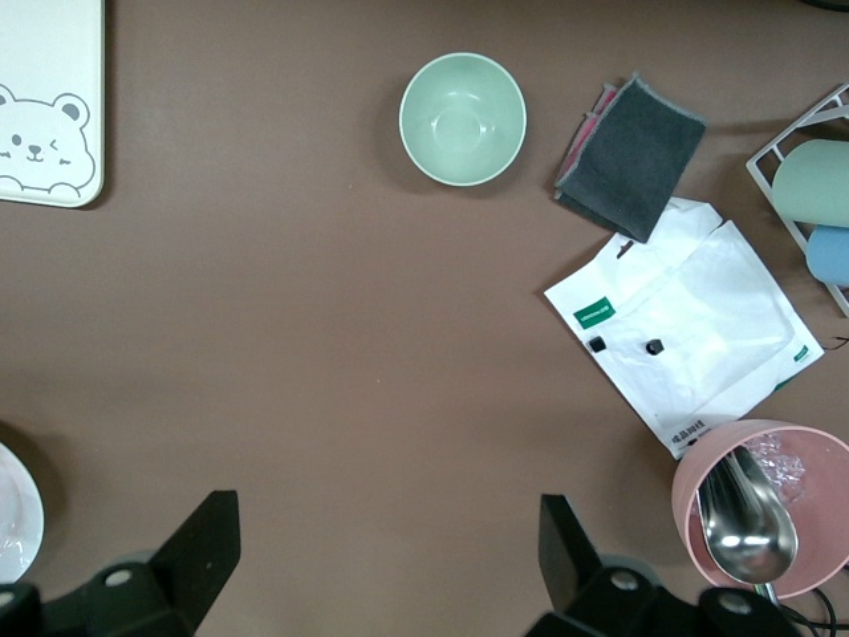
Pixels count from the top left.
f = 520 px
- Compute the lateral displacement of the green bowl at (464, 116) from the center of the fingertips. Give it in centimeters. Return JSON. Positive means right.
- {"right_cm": 5.2}
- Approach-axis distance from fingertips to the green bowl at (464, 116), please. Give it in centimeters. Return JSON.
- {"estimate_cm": 38.4}
